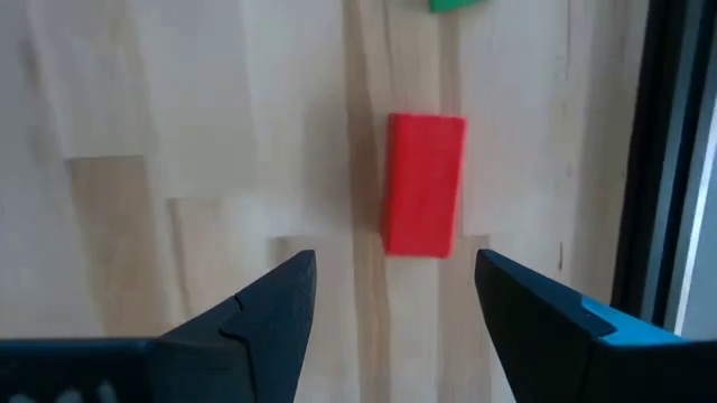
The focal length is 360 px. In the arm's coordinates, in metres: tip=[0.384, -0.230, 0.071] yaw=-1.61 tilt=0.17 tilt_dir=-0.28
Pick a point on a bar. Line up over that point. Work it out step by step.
Bar: at (424, 184)
Spot straight below the gripper: (386, 223)
Gap right in the picture: about 0.015 m
Gap up in the picture: about 0.018 m
Picture right, in the arm's axes = (cos(yaw), sin(yaw)) = (cos(-1.61), sin(-1.61)) = (-0.039, -0.999)
Picture up, in the arm's axes = (-sin(yaw), cos(yaw)) = (0.999, -0.039)
Move = gap right * picture right + gap up * picture up = 0.015 * (-0.039, -0.999) + 0.018 * (0.999, -0.039) = (0.017, -0.016) m
Goal = tip + move = (0.384, -0.230) + (0.017, -0.016) = (0.401, -0.246) m
Length of the move = sqrt(0.017^2 + (-0.016)^2) = 0.023 m
Lined up to begin with (within 0.02 m)? 0.023 >= 0.02, so no
